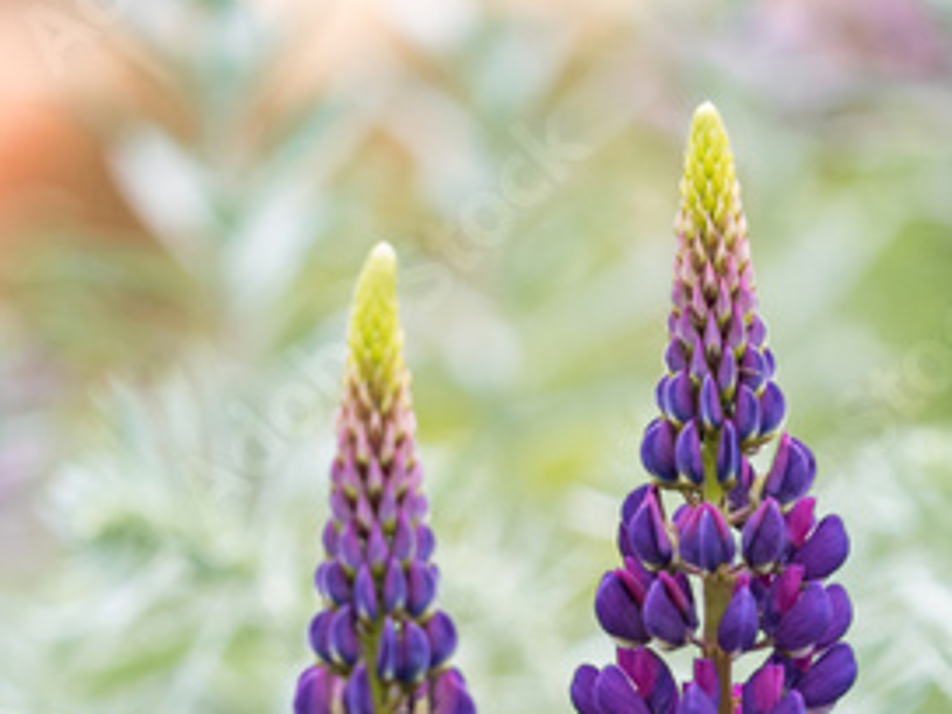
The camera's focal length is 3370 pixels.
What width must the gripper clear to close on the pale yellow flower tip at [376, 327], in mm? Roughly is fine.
15
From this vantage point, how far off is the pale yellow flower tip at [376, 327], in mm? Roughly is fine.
962
